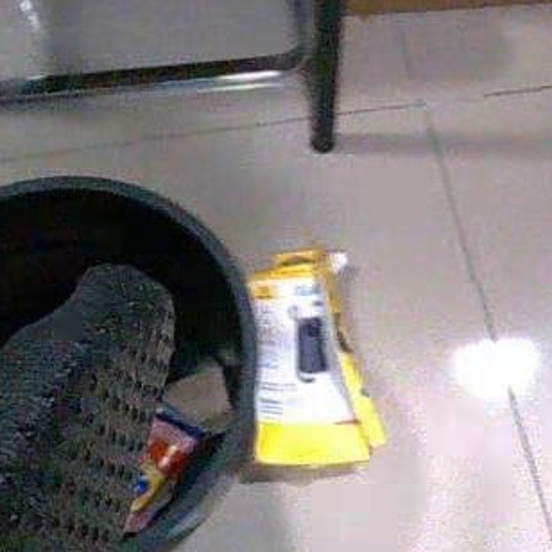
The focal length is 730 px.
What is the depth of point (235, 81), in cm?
80.4
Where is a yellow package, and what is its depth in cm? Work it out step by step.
Location: (319, 416)
Edges: (313, 249), (320, 464)
Span in the image = sqrt((320 - 313)^2 + (464 - 249)^2) = 215 px
True span: about 20.6 cm
Depth = focal length * true span / span in the image = 730 * 20.6 / 215 = 69.9 cm
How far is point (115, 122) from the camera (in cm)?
77.2
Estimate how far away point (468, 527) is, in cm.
64.3
